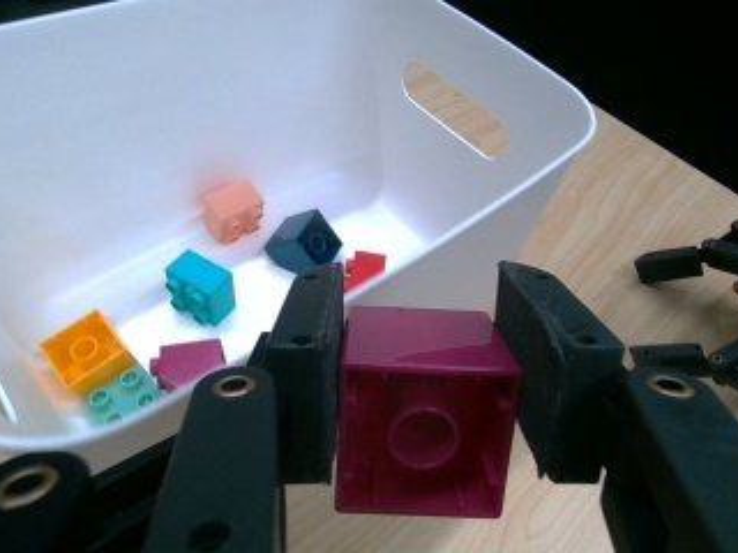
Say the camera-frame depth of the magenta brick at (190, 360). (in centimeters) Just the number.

24.9

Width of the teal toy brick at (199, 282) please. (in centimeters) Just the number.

4.3

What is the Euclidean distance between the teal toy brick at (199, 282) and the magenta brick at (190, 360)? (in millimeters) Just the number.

43

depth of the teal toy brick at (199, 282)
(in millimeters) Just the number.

268

